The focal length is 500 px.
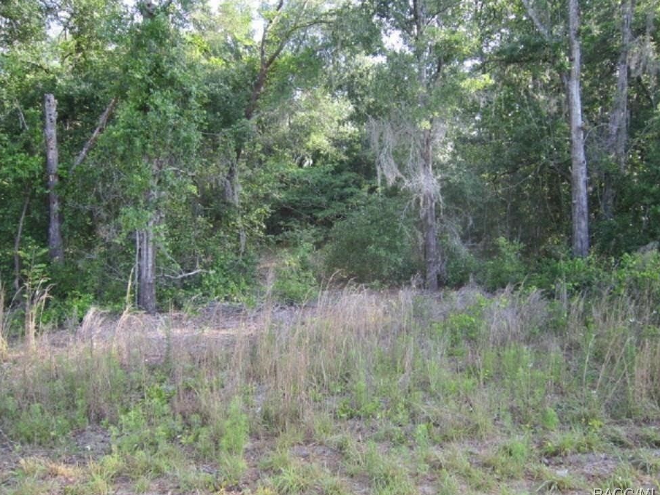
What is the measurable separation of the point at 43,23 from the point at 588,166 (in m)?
13.9

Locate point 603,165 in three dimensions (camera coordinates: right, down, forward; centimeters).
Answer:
(686, -205, 1240)

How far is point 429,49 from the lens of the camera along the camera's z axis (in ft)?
38.1

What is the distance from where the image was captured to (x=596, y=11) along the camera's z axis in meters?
12.3

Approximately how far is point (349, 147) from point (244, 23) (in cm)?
598

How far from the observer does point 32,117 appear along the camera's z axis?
34.3ft

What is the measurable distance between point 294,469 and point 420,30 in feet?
36.5

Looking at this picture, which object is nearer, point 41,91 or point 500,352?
point 500,352

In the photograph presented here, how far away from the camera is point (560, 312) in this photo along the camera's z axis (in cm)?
627

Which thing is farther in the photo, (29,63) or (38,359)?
(29,63)

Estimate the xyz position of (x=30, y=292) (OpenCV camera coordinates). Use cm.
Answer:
(-455, 68, 761)

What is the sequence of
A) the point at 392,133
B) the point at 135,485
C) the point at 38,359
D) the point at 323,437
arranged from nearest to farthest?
the point at 135,485
the point at 323,437
the point at 38,359
the point at 392,133

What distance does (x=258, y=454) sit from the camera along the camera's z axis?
3.64 m

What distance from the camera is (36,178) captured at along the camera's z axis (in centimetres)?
1035

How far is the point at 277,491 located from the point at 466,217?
12640mm

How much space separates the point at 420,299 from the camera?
7.40 metres

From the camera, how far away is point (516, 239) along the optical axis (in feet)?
48.8

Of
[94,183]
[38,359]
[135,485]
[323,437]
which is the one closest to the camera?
[135,485]

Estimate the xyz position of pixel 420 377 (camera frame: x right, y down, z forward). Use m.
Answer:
(0.87, 1.24, 4.74)

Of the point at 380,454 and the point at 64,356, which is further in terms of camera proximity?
the point at 64,356

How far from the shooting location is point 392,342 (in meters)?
5.44

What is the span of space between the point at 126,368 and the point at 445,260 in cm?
1013

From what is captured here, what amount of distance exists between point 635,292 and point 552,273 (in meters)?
3.36
